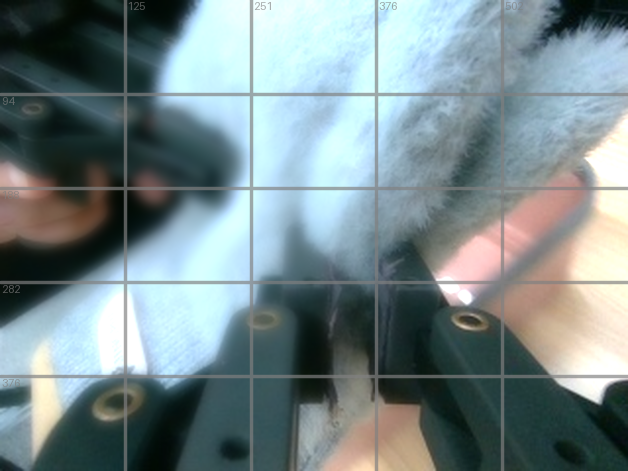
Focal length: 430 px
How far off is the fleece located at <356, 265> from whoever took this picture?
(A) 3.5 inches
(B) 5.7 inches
(A) 3.5 inches
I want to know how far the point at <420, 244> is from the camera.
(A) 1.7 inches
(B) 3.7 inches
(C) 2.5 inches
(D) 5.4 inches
(B) 3.7 inches
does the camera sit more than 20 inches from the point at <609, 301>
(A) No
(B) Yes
(A) No
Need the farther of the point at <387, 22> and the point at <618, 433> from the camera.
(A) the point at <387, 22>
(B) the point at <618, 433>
(A) the point at <387, 22>
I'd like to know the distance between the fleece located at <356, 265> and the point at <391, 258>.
0.3 inches
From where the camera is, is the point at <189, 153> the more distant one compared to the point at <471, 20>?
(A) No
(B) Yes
(B) Yes
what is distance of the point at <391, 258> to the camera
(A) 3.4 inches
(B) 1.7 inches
(A) 3.4 inches
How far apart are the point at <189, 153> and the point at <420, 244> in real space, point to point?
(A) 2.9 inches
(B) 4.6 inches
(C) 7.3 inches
(A) 2.9 inches
